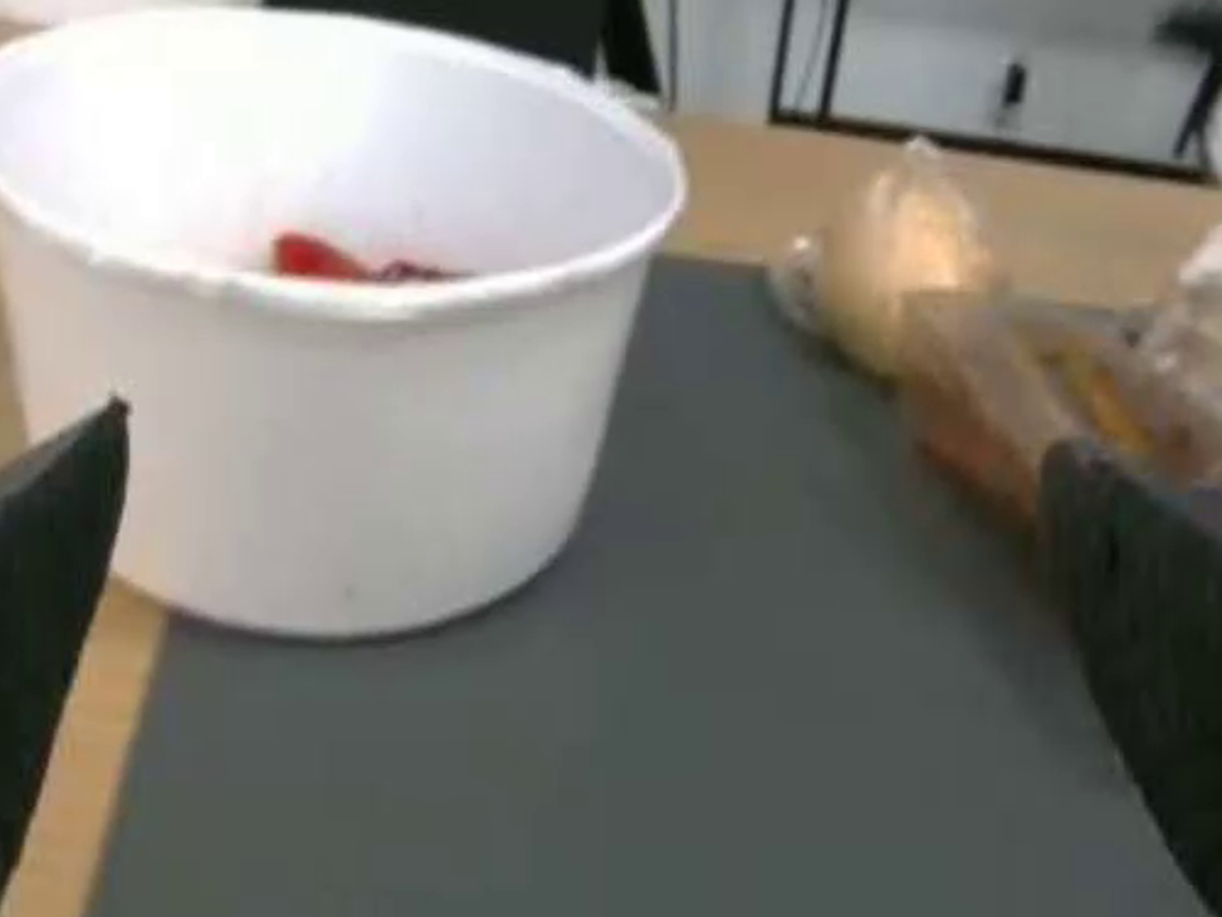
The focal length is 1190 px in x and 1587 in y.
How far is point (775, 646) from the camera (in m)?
0.385
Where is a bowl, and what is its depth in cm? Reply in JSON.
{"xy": [318, 301], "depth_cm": 28.9}
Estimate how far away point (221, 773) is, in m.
0.314
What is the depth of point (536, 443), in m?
0.352
